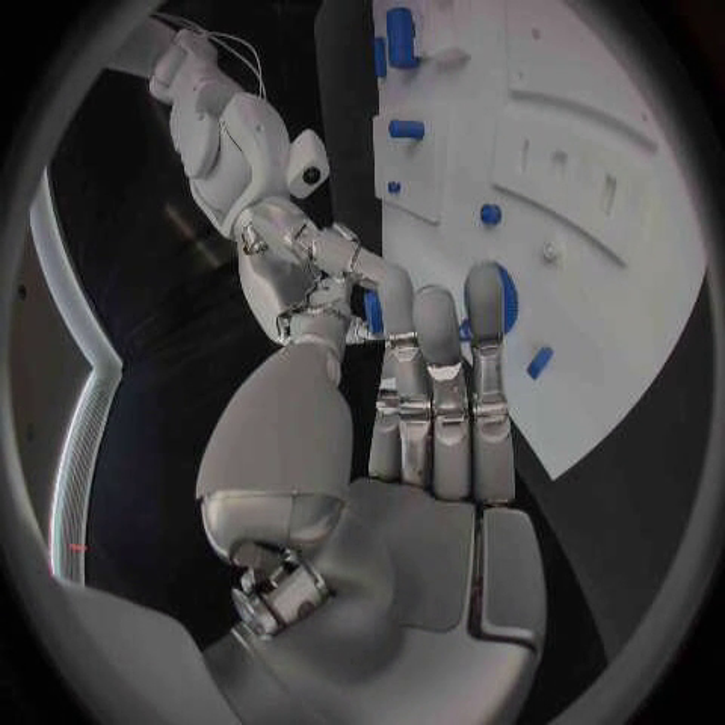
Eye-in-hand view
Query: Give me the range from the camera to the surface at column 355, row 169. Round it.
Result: About 37 centimetres from the camera.
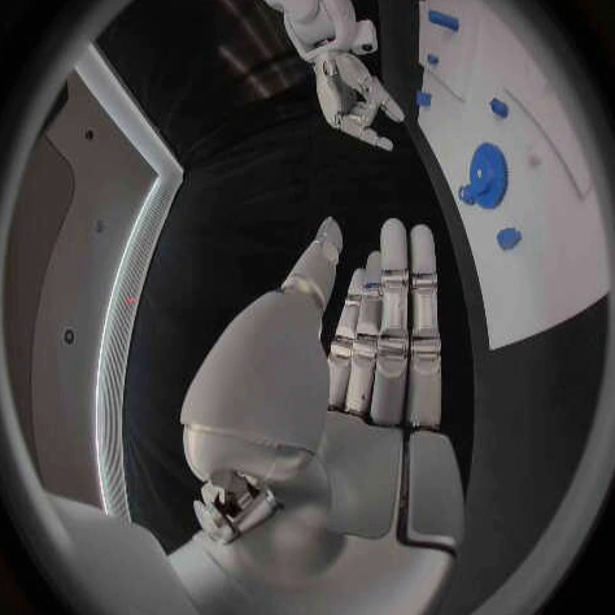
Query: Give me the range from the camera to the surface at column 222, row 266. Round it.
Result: About 80 centimetres from the camera.
